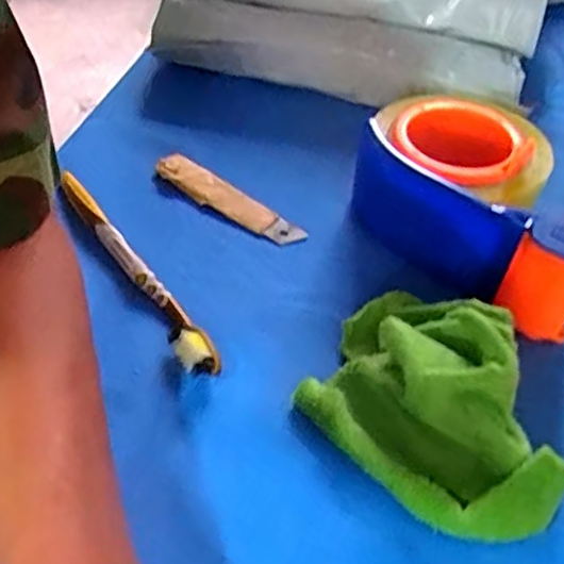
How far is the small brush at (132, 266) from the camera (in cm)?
38.8
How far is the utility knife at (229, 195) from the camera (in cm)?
43.3
